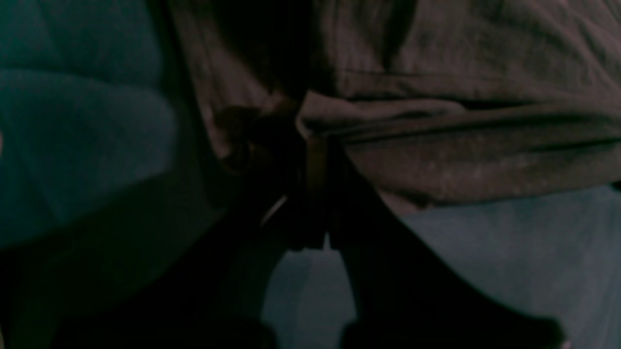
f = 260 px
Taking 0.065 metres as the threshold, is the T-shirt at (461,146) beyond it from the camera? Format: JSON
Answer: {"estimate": true}
